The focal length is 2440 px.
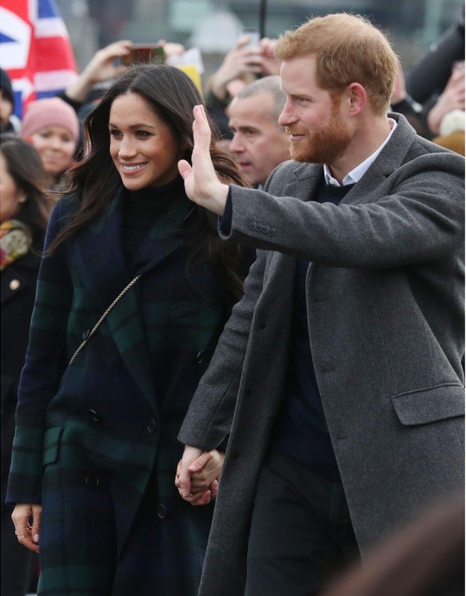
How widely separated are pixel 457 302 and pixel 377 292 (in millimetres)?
278

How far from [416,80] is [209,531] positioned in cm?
1001

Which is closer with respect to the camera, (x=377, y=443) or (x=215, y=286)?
(x=377, y=443)

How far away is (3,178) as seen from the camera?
39.9 ft

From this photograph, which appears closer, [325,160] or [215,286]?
[325,160]

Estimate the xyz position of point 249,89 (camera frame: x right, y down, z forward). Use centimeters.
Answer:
(8, -101, 1186)

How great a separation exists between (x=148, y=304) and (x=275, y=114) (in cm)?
372

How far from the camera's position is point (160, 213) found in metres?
8.16

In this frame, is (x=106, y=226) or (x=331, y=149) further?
(x=106, y=226)

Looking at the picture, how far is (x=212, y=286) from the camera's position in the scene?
792 cm

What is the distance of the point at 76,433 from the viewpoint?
793cm

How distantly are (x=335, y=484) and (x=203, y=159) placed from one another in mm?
1038

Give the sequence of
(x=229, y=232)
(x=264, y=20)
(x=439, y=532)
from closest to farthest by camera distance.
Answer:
1. (x=439, y=532)
2. (x=229, y=232)
3. (x=264, y=20)

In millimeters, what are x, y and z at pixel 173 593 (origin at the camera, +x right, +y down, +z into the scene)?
(-192, 949, 7820)

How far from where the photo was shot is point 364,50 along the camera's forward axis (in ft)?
20.9

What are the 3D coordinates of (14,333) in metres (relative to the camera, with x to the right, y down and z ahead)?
(-1.05, 0.17, 11.70)

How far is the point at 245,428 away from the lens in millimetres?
6848

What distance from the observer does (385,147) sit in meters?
6.48

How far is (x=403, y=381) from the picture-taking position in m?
6.04

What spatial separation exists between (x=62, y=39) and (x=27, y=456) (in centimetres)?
1051

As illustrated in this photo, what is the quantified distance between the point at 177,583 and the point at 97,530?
0.31 meters

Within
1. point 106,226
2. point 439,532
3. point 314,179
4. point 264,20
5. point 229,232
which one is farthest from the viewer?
point 264,20

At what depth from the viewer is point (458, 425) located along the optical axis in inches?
239
